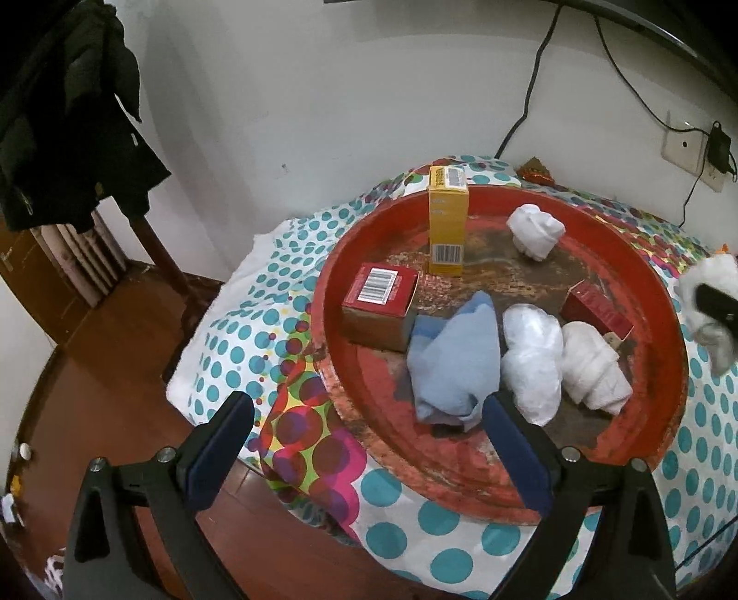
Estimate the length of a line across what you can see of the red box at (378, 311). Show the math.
Actual size ≈ 6.0 cm
Edges: (373, 347), (385, 264)
Size in pixels = √((385 - 373)² + (347 - 264)²) = 84 px
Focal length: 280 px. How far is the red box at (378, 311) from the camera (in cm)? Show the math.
Depth = focal length · actual size / size in pixels = 280 · 6.0 / 84 = 20.0 cm
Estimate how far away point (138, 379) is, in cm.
102.6
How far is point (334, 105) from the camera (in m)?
0.412
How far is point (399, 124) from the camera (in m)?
0.404
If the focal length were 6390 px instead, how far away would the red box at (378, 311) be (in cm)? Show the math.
Depth = focal length · actual size / size in pixels = 6390 · 6.0 / 84 = 456.4 cm
